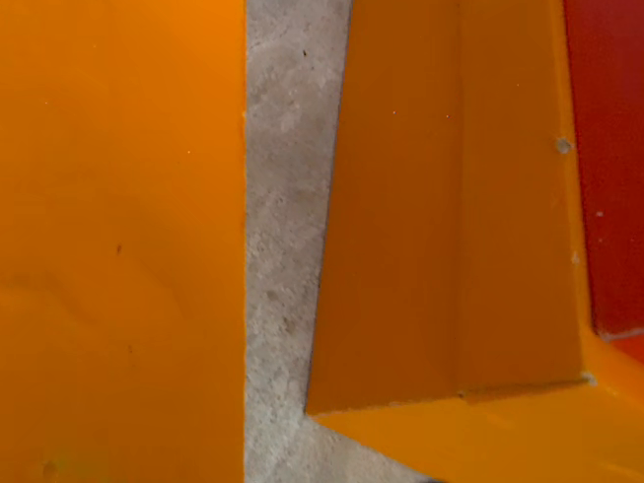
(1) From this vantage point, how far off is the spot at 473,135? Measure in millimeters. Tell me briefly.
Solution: Relative to the camera, the spot at 473,135 sits at a depth of 275 millimeters.
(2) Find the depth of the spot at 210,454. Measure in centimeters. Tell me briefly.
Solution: Along the camera's viewing axis, the spot at 210,454 is 13.1 centimeters out.
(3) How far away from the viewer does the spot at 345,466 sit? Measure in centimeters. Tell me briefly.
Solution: Looking through the camera, the spot at 345,466 is about 30.0 centimeters away.
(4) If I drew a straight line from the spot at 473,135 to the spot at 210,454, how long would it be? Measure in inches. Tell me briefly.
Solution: The straight-line distance between the spot at 473,135 and the spot at 210,454 is 7.0 inches.
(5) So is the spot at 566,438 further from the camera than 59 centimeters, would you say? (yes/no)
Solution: no
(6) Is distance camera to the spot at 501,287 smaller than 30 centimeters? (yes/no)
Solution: yes
